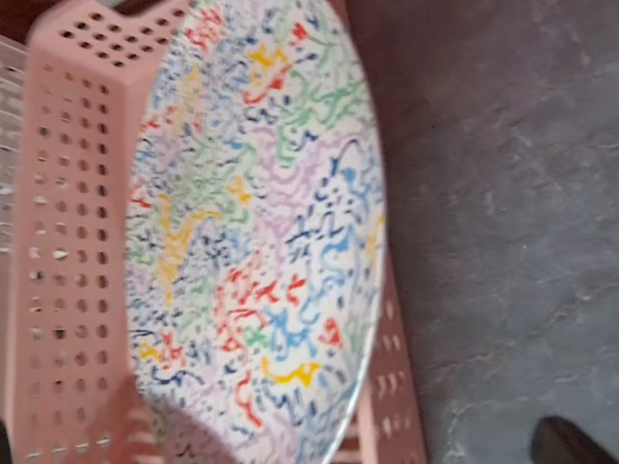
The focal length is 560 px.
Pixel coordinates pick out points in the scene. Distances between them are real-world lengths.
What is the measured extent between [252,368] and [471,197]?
0.132 metres

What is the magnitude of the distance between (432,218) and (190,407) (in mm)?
163

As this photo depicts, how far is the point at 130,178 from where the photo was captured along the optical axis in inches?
16.14

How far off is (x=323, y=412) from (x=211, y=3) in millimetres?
215

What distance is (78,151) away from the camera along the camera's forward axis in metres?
0.376

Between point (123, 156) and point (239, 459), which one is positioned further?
point (123, 156)

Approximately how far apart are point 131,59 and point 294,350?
0.846 feet

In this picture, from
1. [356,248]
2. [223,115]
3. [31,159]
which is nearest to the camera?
[356,248]

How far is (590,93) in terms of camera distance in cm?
26.6

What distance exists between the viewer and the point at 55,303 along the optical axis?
0.345 m

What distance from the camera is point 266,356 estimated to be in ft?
0.862

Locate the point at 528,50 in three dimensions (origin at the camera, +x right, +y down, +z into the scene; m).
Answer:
(0.109, -0.087, 0.281)

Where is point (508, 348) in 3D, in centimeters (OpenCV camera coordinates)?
(8.9, 4.7, 27.4)

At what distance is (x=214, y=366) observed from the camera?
0.984ft

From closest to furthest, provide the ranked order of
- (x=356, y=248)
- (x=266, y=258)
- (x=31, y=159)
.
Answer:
(x=356, y=248), (x=266, y=258), (x=31, y=159)

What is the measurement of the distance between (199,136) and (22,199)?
120 mm

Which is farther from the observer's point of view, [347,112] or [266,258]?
[266,258]

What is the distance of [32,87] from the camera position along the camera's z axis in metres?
0.353

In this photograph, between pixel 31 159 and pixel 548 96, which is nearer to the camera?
pixel 548 96

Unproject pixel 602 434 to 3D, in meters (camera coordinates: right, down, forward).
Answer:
(0.118, 0.074, 0.256)

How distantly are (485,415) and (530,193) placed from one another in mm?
98

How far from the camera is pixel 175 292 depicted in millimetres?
346

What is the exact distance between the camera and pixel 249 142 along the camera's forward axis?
0.283 meters
